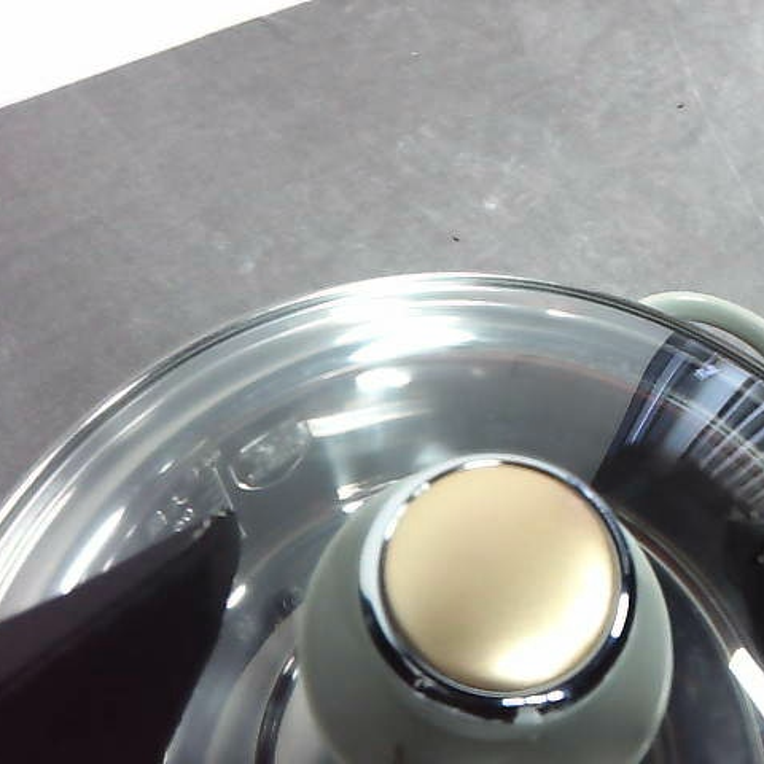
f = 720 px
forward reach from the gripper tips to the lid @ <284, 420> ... 0.078 meters.
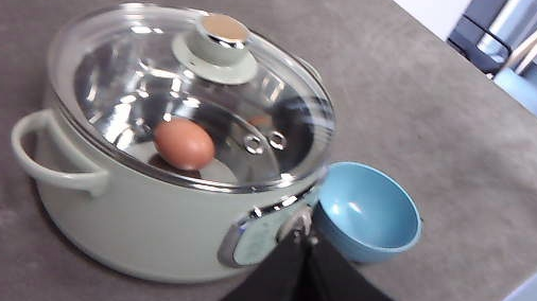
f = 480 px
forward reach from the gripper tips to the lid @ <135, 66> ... 0.330 meters.
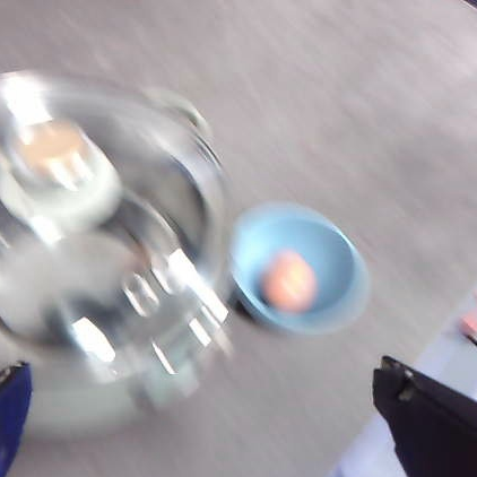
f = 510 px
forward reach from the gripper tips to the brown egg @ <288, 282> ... 0.317 meters.
